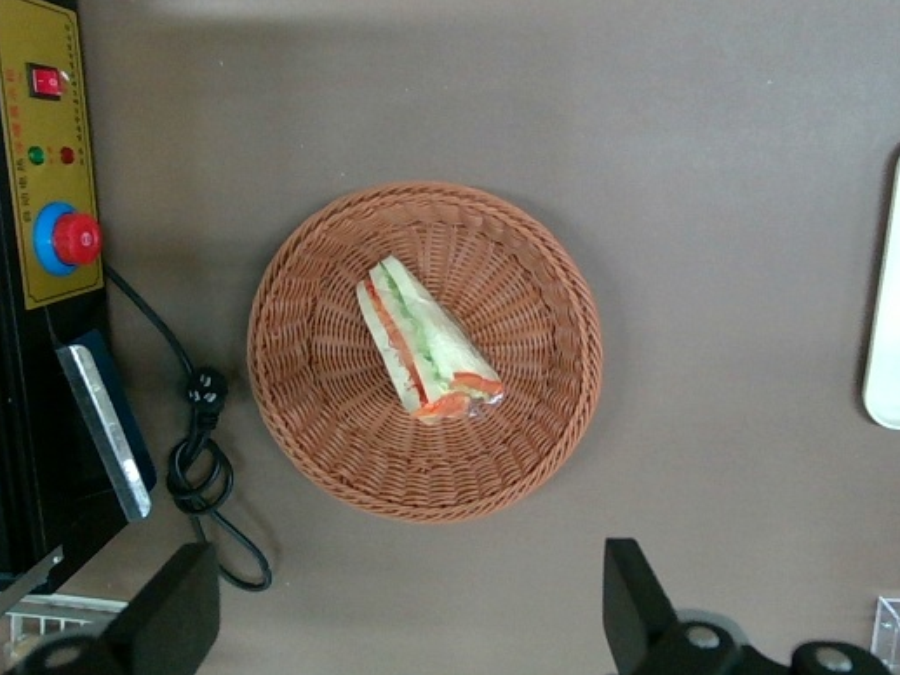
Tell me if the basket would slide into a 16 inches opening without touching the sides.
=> yes
